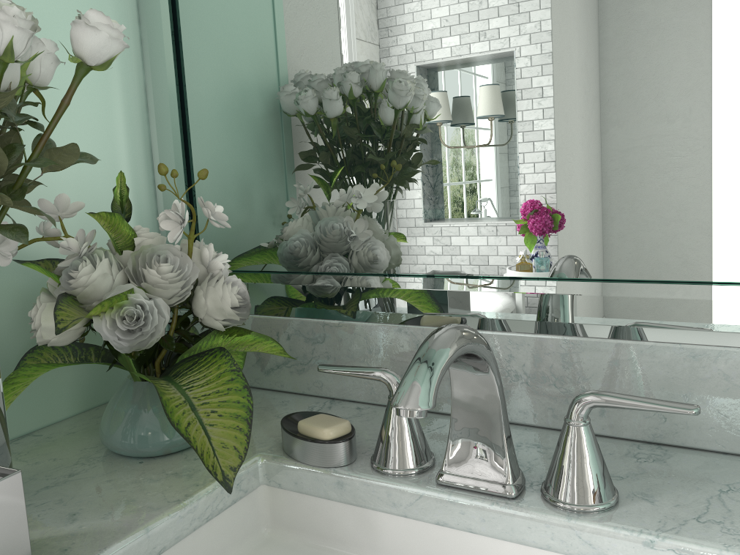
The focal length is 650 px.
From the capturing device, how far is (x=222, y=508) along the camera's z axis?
32.2 inches

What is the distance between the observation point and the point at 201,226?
1.19m

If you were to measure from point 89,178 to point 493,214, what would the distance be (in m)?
0.68

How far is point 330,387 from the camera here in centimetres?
108

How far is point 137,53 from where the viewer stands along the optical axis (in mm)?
1170

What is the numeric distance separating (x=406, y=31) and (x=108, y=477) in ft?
2.40

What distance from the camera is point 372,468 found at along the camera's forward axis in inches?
32.5

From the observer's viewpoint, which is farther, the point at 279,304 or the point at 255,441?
the point at 279,304

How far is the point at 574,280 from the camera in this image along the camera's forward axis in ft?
2.86

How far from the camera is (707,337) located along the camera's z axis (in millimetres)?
791

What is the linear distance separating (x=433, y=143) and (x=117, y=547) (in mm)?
645

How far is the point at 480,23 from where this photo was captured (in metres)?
0.88

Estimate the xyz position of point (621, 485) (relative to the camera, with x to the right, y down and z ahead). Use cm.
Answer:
(29, 23, 75)

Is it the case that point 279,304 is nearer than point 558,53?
No

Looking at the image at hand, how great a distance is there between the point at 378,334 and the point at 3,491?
553 mm

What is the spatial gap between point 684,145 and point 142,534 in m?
0.77

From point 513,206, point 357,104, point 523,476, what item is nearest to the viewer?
point 523,476

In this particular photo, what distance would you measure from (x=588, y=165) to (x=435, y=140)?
0.22m

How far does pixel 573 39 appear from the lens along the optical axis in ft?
2.69

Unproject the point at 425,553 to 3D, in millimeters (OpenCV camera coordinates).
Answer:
(65, 325, 777)

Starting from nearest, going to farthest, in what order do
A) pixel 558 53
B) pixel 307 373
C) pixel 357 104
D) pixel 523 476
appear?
pixel 523 476 < pixel 558 53 < pixel 357 104 < pixel 307 373

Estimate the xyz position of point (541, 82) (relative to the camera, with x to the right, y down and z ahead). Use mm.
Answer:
(227, -258, 849)
